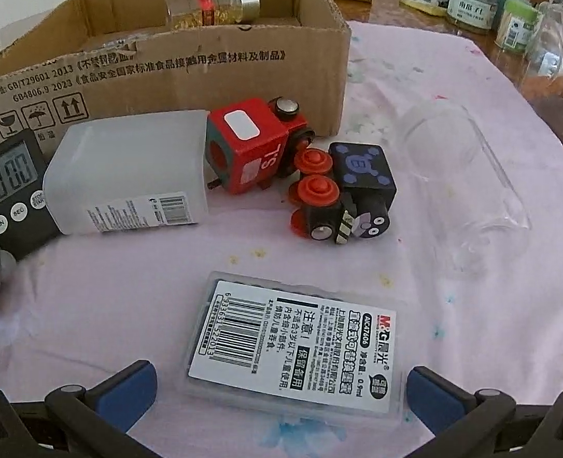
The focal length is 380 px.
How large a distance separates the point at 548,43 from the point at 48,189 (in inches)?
16.95

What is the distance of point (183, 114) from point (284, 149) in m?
0.057

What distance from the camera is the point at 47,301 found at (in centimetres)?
16.2

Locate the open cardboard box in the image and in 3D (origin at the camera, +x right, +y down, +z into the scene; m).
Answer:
(161, 52), at (-0.062, -0.095, 0.183)

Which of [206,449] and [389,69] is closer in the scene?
[206,449]

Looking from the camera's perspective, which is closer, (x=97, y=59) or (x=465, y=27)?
(x=97, y=59)

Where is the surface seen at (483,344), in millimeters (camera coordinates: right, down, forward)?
(92, 50, 153)

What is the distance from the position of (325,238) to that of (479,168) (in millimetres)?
82

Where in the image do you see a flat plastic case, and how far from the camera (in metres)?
[296, 348], 0.150 metres

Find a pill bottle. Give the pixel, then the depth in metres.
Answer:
[213,5], 0.321 metres

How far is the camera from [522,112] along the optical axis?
11.73 inches

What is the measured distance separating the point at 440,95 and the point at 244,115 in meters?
0.210

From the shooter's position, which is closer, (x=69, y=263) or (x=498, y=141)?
(x=69, y=263)

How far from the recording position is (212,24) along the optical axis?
0.336 metres

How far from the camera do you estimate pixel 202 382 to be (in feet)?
0.463

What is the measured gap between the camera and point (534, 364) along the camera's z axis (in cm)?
14.5

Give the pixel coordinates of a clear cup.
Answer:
(462, 192)

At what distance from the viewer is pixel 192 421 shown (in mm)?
130

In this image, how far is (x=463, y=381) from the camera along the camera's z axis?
0.464ft

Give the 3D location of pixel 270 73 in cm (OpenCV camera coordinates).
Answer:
(-0.6, -8.5, 20.0)

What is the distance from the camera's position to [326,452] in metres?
0.124

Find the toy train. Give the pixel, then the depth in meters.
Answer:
(259, 146), 0.167 meters
